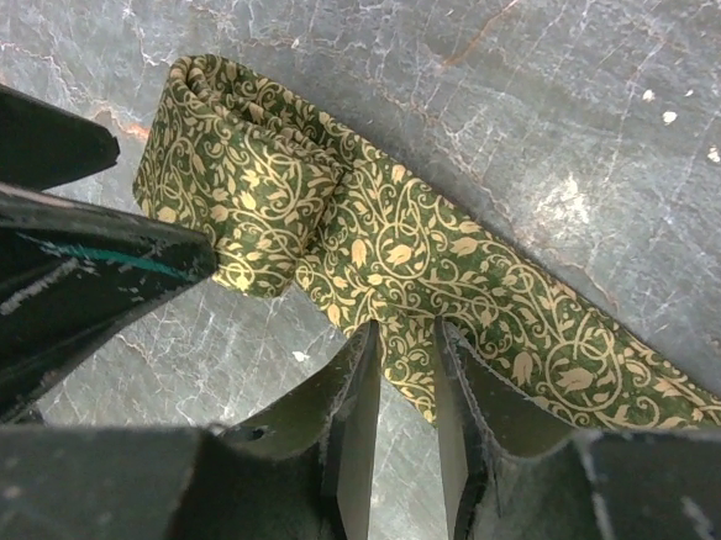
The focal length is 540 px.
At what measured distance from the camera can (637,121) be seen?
0.123m

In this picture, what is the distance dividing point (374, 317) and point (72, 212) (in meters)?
0.081

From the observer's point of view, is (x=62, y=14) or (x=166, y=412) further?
(x=62, y=14)

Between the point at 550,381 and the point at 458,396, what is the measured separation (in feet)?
0.153

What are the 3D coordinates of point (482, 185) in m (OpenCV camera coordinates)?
(0.034, -0.024, 0.147)

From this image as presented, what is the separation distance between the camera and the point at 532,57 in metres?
0.138

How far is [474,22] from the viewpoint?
0.147 meters

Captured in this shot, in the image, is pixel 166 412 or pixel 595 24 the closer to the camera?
pixel 595 24

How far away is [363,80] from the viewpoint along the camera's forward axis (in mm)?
169

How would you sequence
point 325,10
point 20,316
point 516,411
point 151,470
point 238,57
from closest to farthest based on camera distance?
point 151,470 → point 516,411 → point 20,316 → point 325,10 → point 238,57

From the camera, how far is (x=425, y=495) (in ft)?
0.522

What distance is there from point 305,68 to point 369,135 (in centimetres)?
3.6

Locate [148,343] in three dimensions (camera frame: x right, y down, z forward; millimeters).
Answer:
(-89, 31, 234)

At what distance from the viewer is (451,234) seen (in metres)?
0.142

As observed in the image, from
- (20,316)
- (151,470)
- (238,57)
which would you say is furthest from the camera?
(238,57)

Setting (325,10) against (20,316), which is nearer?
(20,316)

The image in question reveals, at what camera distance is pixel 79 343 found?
0.129m

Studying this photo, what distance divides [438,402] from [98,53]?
226 mm

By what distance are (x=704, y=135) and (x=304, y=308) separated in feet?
0.419

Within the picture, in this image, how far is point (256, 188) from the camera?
146 millimetres

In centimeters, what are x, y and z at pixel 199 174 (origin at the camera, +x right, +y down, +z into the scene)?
(-4.4, -2.6, 15.2)

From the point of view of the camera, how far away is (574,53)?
13.1 cm

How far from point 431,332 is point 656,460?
119 mm
